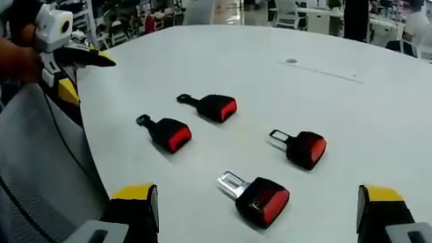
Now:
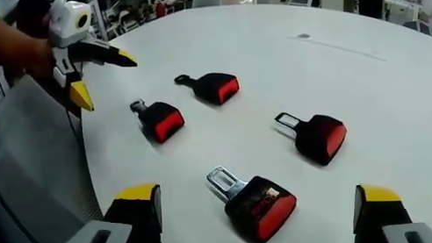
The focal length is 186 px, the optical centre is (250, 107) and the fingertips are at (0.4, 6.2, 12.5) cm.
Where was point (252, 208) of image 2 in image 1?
[257, 199]
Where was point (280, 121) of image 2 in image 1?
[273, 136]
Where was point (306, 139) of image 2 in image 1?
[294, 150]
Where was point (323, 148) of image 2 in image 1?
[308, 157]
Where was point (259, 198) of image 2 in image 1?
[262, 192]
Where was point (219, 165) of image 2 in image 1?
[227, 169]
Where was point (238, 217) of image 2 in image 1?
[245, 208]
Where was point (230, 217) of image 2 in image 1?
[238, 209]
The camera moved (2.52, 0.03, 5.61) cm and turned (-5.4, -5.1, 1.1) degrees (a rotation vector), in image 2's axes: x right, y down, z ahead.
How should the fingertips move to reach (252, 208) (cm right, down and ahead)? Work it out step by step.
Same point in image 1: (257, 199)
Lens distortion: noticeable, but triangulation still works here
Without the rotation = (257, 199) rotated by (5.4, 5.1, -1.1) degrees = (275, 178)
Disparity in y = 178 - 208 = -30 px
Pixels from centre = 178 - 107 = 71 px
Depth = (focal length · move down - pixels from centre · move ahead) / disparity = (186 · 0.03 - 71 · 5.61) / (-30) = (5.58 - 398.31) / (-30) = -392.73 / (-30) = 13.1 cm
Right of the camera ≈ 0.2 cm
Down from the camera ≈ 7.9 cm
Offset = (right, down, depth) - fingertips = (0.2, 7.9, 13.1) - (0.4, 6.2, 12.5) = (-0.2, 1.7, 0.6) cm
If I closed now, would that point be between the fingertips? maybe
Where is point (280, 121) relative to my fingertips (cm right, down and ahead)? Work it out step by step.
Same point in image 1: (273, 136)
Lens distortion: small
Without the rotation = (273, 136) rotated by (5.4, 5.1, -1.1) degrees = (290, 118)
Disparity in x = 290 - 280 = 10 px
Pixels from centre = 290 - 250 = 40 px
Depth = (focal length · move right - pixels from centre · move ahead) / disparity = (186 · 2.52 - 40 · 5.61) / 10 = (468.72 - 224.4) / 10 = 244.32 / 10 = 24.4 cm
Right of the camera = (x - centre x) · depth / focal length = (280 - 250) · 24.4 / 186 = 3.9 cm
Down from the camera = (y - centre y) · depth / focal length = (121 - 107) · 24.4 / 186 = 1.8 cm
Offset = (right, down, depth) - fingertips = (3.9, 1.8, 24.4) - (0.4, 6.2, 12.5) = (3.5, -4.4, 11.9) cm
If I closed now, would that point be between the fingertips? no
